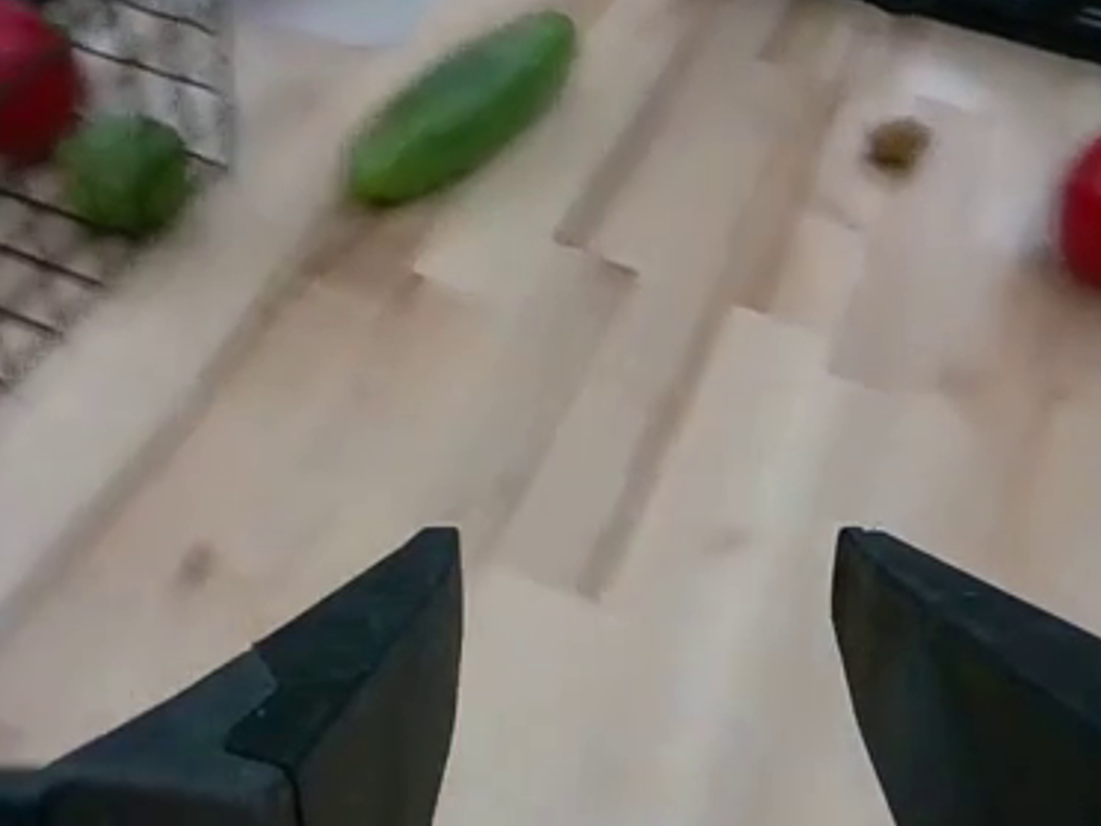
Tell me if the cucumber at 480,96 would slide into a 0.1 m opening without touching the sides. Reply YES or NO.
YES
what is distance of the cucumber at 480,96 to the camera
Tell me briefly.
Close to 0.437 m.
